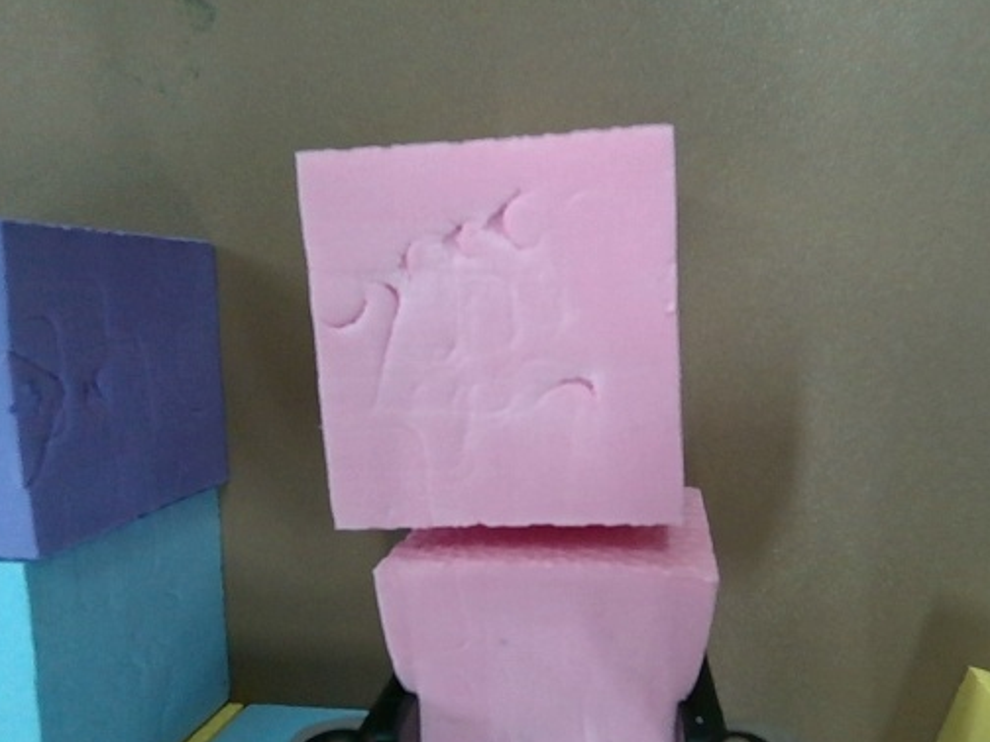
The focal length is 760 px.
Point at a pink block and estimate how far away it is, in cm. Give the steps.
Pixel: (494, 277)
Edge pixels: (484, 141), (510, 525)
Apparent span = sqrt((510 - 484)^2 + (525 - 141)^2) = 385 px
Actual span ≈ 5.9 cm
Depth = focal length * actual span / apparent span = 760 * 5.9 / 385 = 11.6 cm
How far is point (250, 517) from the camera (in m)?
0.194
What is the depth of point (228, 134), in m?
0.178
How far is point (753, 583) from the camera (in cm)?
18.5
